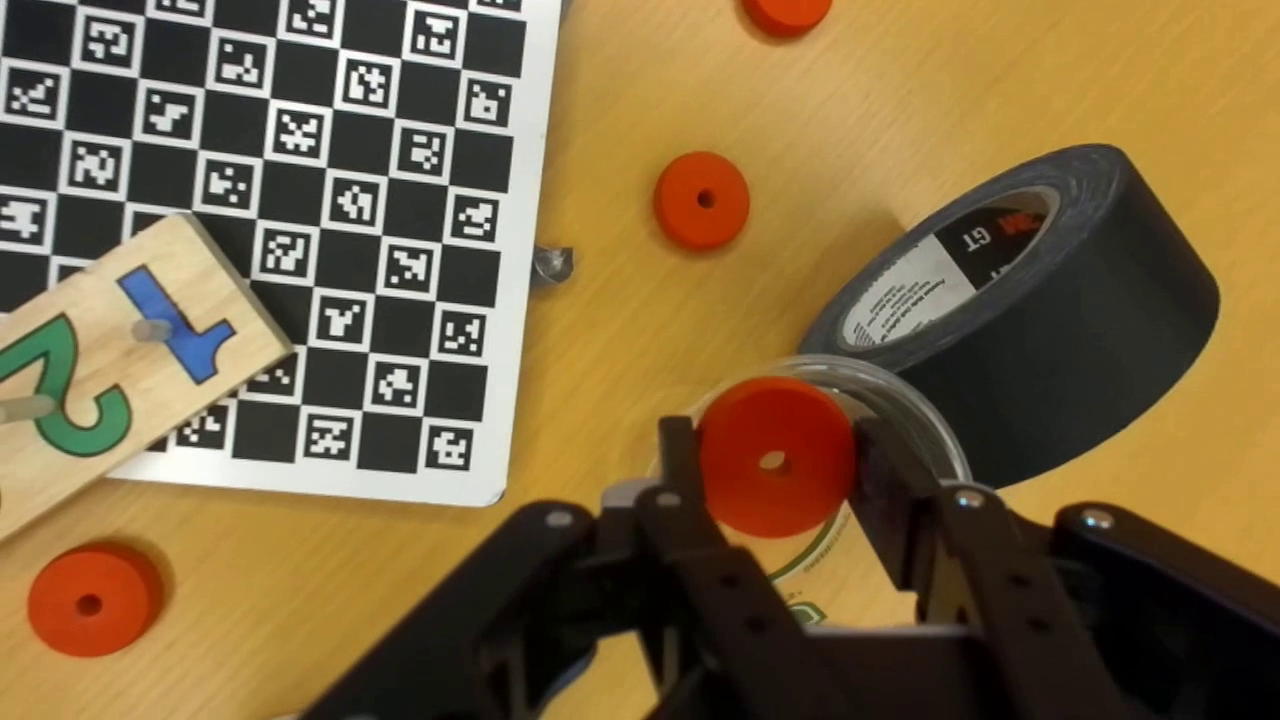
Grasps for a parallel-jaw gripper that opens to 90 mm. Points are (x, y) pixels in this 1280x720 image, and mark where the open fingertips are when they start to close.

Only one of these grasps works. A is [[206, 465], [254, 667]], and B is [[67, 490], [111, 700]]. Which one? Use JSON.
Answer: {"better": "B", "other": "misses"}

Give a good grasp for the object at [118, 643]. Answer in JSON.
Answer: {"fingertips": [[46, 523], [159, 660]]}

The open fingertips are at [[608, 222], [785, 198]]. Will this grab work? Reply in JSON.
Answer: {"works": true}

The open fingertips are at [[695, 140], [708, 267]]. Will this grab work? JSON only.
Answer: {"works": true}

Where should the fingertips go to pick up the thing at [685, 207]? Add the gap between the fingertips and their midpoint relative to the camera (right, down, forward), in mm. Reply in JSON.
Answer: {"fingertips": [[656, 137], [737, 267]], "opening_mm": 59, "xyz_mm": [21, -63, 286]}

